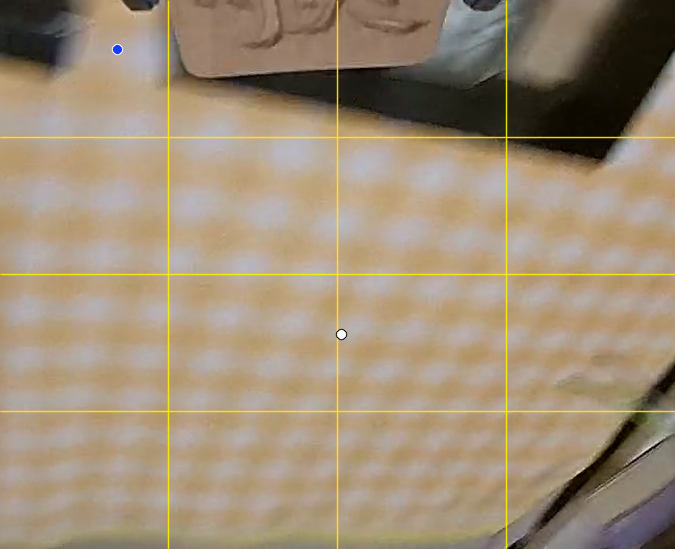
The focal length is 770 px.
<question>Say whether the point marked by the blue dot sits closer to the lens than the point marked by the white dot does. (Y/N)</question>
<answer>Y</answer>
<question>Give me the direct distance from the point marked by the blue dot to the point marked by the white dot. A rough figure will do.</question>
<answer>0.24 meters</answer>
